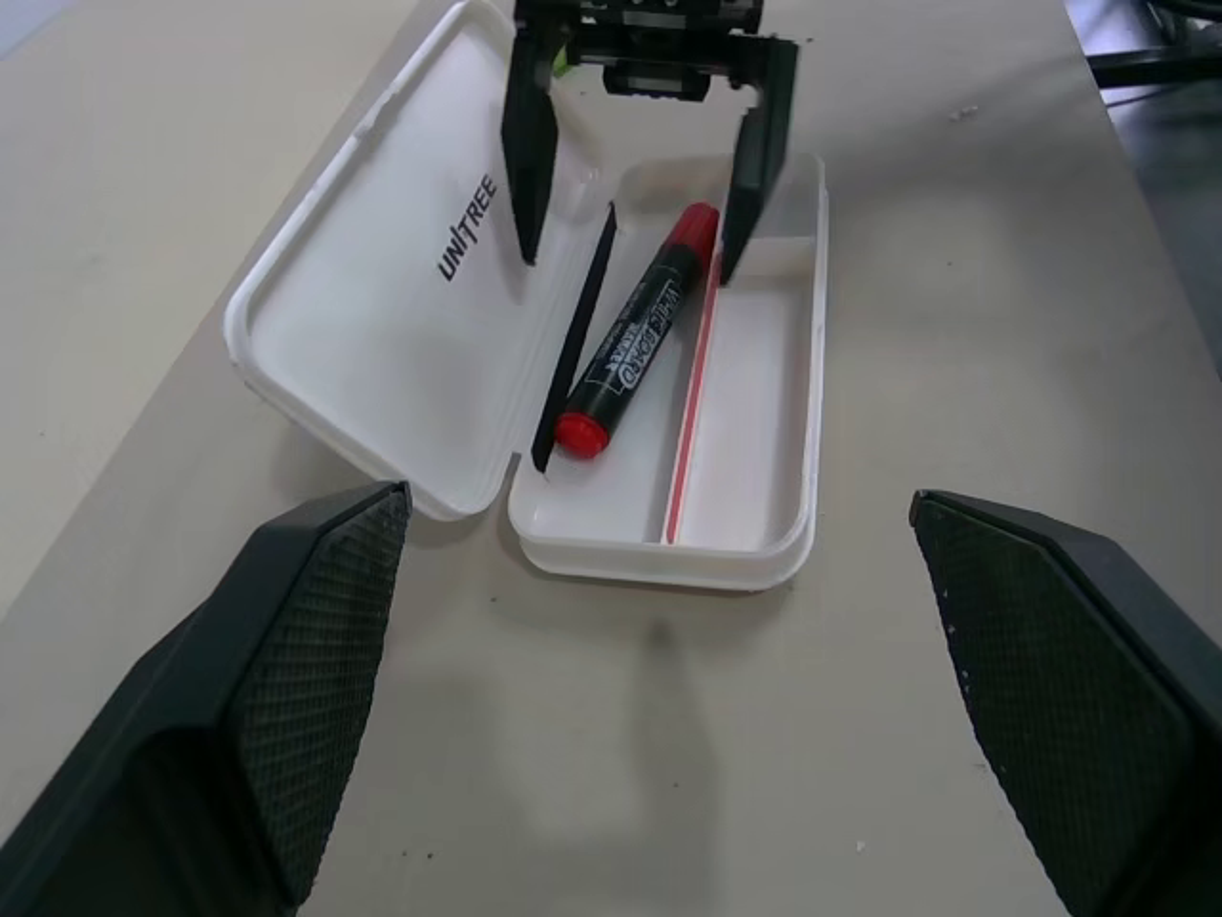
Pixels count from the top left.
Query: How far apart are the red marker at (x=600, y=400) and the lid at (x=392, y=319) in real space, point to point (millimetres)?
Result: 67 mm
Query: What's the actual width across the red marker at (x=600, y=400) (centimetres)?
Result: 1.6 cm
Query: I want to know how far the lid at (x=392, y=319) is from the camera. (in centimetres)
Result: 21.2 cm
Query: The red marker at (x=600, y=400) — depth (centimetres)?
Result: 23.7 cm
